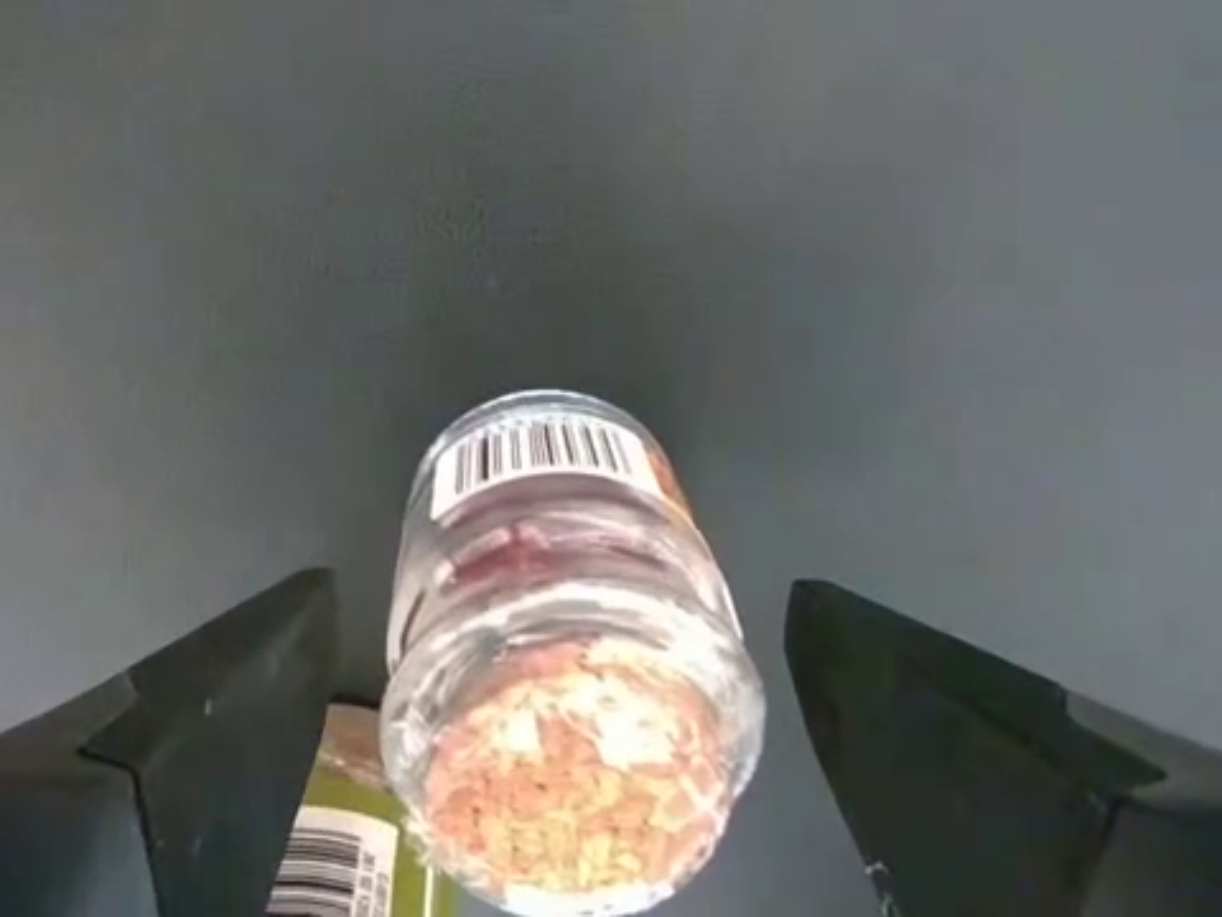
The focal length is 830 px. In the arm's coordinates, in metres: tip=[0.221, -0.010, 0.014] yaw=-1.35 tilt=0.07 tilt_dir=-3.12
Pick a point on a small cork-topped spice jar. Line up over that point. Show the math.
Small cork-topped spice jar: at (576, 701)
Where the gripper would land: (571, 601)
Gap right in the picture ≈ -0.002 m
Gap up in the picture ≈ 0.010 m (measured parallel to the ground, though from here the point appears below the landing spot)
Picture right, in the arm's axes = (cos(yaw), sin(yaw)) = (cos(-1.35), sin(-1.35)) = (0.219, -0.976)
Picture up, in the arm's axes = (-sin(yaw), cos(yaw)) = (0.976, 0.219)
Move = gap right * picture right + gap up * picture up = -0.002 * (0.219, -0.976) + 0.010 * (0.976, 0.219) = (0.009, 0.004) m
Target = tip + move = (0.221, -0.010) + (0.009, 0.004) = (0.230, -0.006) m
Distance to move = sqrt(0.009^2 + 0.004^2) = 0.010 m
Lined up before the move (within 0.02 m)? 0.010 < 0.02, so yes
